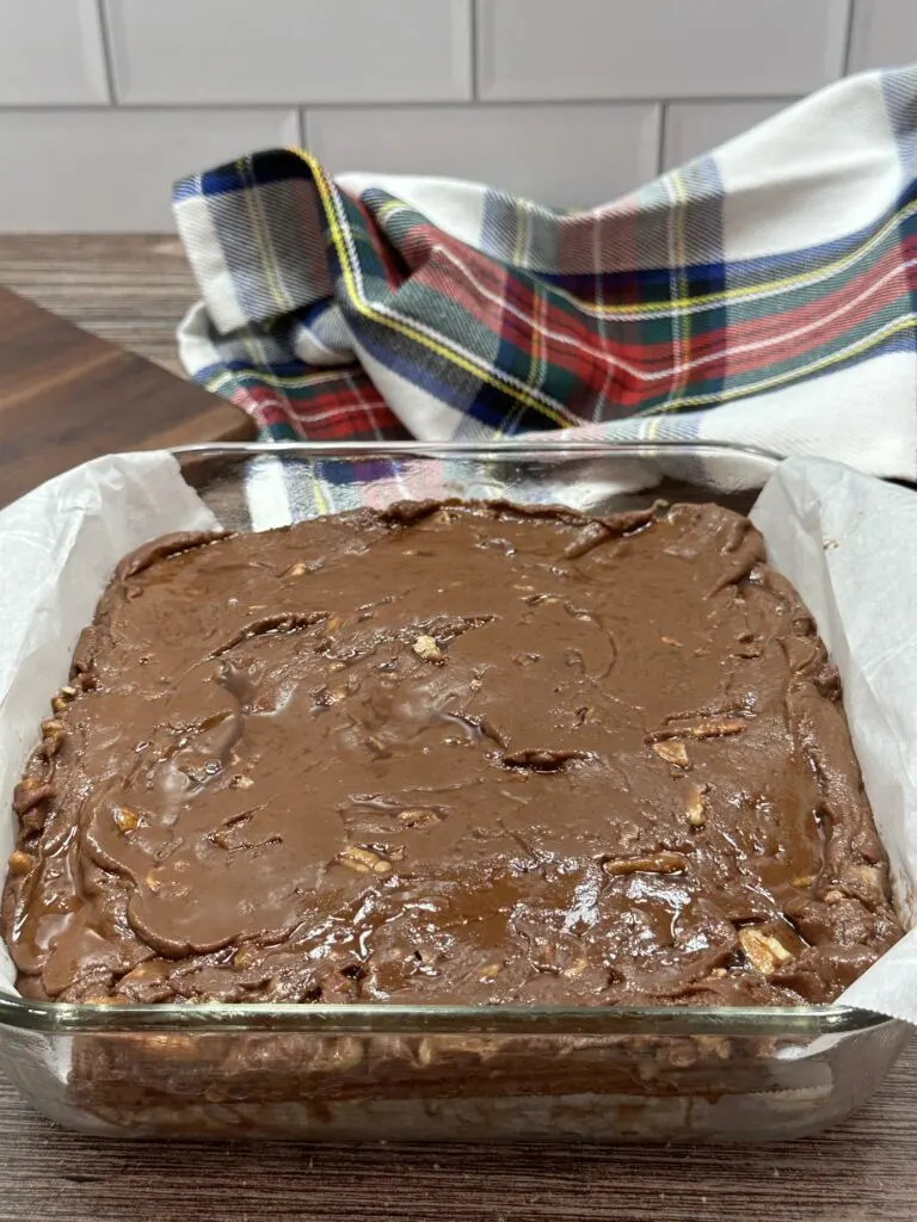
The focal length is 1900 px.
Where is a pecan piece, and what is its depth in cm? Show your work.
Position in the image: (701, 728)
Endpoints: (650, 735), (748, 723)
Size in pixels = √((748 - 650)² + (735 - 723)²) = 99 px
Real size ≈ 2.4 cm
Distance = focal length · real size / size in pixels = 1900 · 2.4 / 99 = 46.1 cm
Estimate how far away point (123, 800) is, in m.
0.449
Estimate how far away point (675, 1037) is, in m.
0.394
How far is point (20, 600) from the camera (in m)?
0.480
